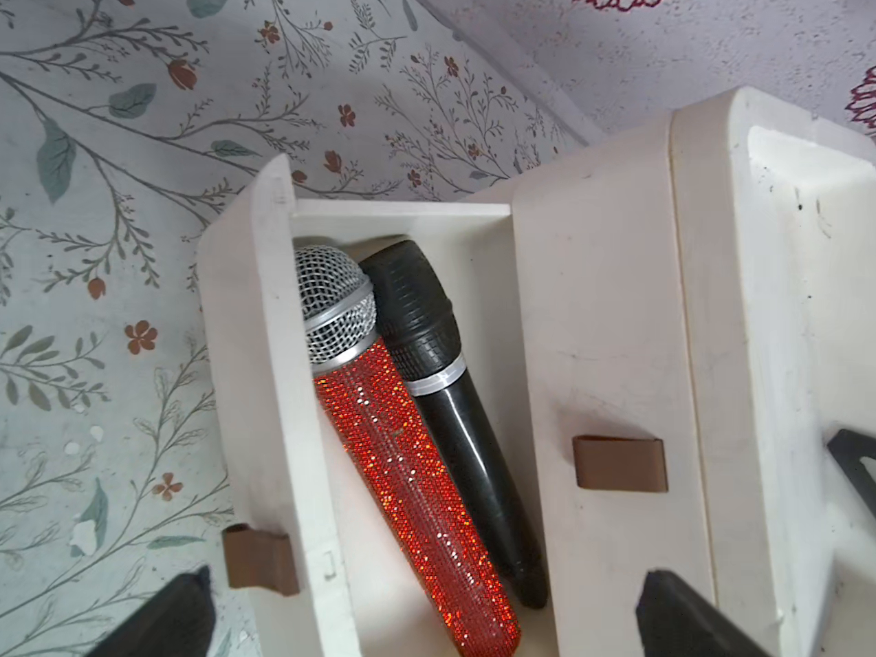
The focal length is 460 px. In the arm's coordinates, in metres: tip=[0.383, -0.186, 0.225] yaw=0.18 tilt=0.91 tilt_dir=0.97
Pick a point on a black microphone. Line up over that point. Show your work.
Black microphone: at (416, 322)
Spot straight below the gripper: (290, 526)
Offset right in the picture ≈ 0.069 m
Offset up in the picture ≈ 0.071 m
Picture right, in the arm's axes = (cos(yaw), sin(yaw)) = (cos(0.18), sin(0.18)) = (0.984, 0.179)
Picture up, in the arm's axes = (-sin(yaw), cos(yaw)) = (-0.179, 0.984)
Move = offset right × picture right + offset up × picture up = 0.069 × (0.984, 0.179) + 0.071 × (-0.179, 0.984) = (0.055, 0.082) m
New position = tip + move = (0.383, -0.186) + (0.055, 0.082) = (0.438, -0.104) m
Length of the move = √(0.055² + 0.082²) = 0.099 m
Lined up before moving (within 0.02 m)? 0.099 ≥ 0.02, so no
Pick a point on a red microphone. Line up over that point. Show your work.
Red microphone: at (366, 399)
Spot straight below the gripper: (290, 526)
Offset right in the picture ≈ 0.048 m
Offset up in the picture ≈ 0.037 m
Picture right, in the arm's axes = (cos(yaw), sin(yaw)) = (cos(0.18), sin(0.18)) = (0.984, 0.179)
Picture up, in the arm's axes = (-sin(yaw), cos(yaw)) = (-0.179, 0.984)
Move = offset right × picture right + offset up × picture up = 0.048 × (0.984, 0.179) + 0.037 × (-0.179, 0.984) = (0.041, 0.045) m
New position = tip + move = (0.383, -0.186) + (0.041, 0.045) = (0.424, -0.141) m
Length of the move = √(0.041² + 0.045²) = 0.061 m
Lined up before moving (within 0.02 m)? 0.061 ≥ 0.02, so no
